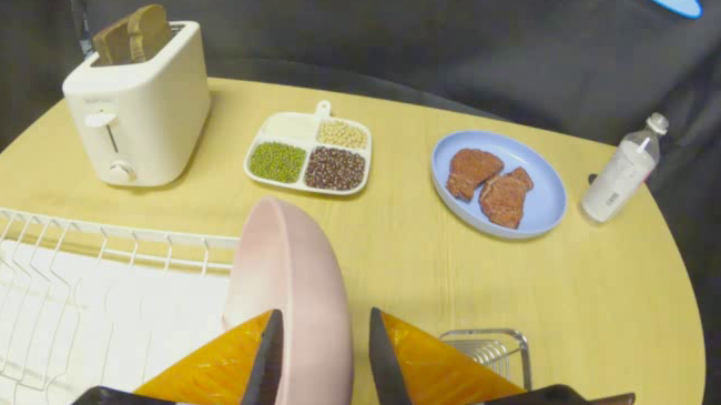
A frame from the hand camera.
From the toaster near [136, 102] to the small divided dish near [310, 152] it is 232mm.
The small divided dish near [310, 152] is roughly 162mm across.
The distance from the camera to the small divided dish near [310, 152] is 478mm.
